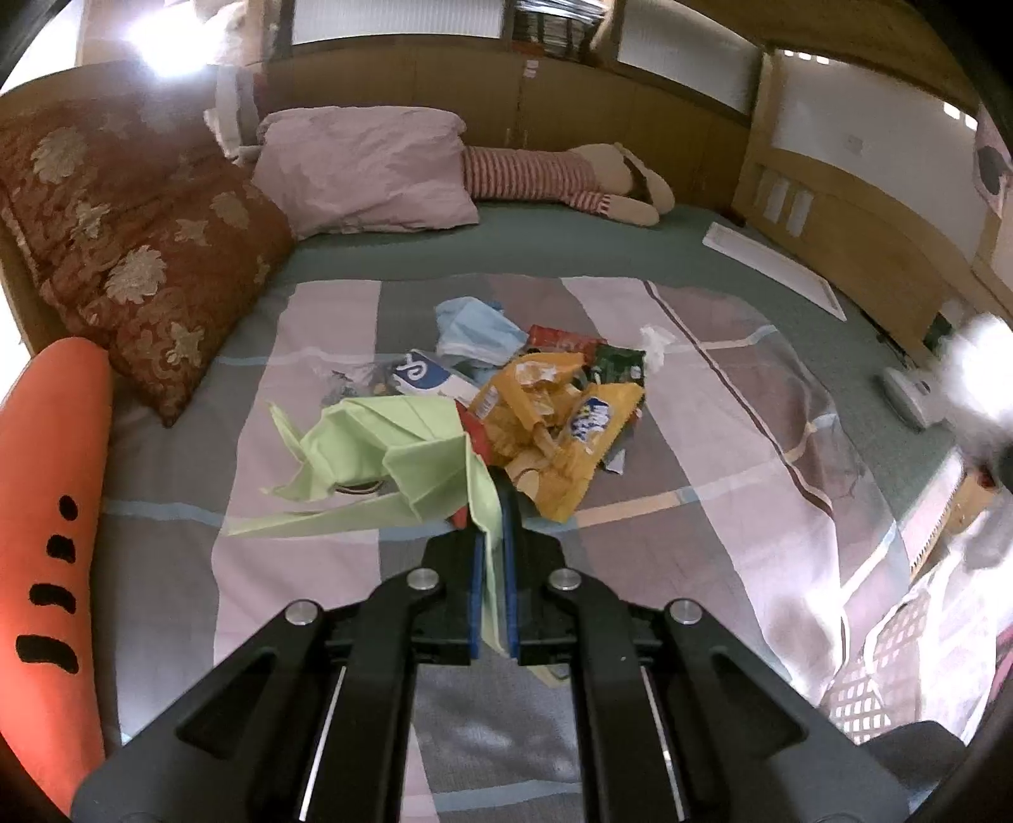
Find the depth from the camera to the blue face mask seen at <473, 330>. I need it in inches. About 13.4 in
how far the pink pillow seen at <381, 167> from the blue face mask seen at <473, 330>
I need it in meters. About 0.568 m
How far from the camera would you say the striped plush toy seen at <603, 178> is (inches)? About 35.8 in
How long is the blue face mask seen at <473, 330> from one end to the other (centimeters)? About 8.3 cm
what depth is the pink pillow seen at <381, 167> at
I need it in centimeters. About 66.1 cm
